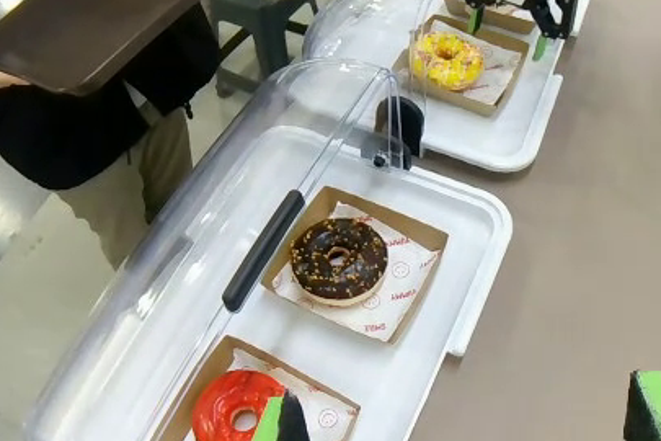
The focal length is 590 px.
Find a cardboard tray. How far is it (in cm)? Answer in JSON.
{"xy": [423, 234], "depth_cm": 59.4}
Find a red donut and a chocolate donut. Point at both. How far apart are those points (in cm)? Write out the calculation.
Red donut: at (245, 389), depth ≈ 48.6 cm
Chocolate donut: at (340, 258), depth ≈ 56.5 cm
Difference in the image plane ≈ 13.3 cm
Depth difference = 56.5 - 48.6 = 7.9 cm
Straight-line distance = √(difference in the image plane² + depth difference²) = √(13.3² + 7.9²) = 15.5 cm
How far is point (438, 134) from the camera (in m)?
0.661
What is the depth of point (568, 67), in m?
0.771
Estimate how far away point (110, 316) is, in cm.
39.3
